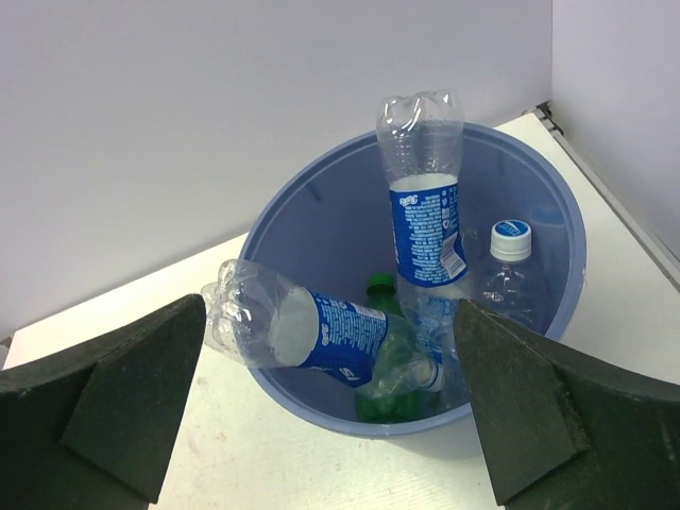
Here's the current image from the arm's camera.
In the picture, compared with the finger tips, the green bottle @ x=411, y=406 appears lower.
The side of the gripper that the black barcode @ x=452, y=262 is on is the right.
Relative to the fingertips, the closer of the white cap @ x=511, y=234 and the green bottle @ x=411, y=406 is the white cap.
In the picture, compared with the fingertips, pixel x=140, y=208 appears higher.
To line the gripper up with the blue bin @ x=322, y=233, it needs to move 1.1 cm left.
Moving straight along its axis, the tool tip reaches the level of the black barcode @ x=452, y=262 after 11.1 cm.
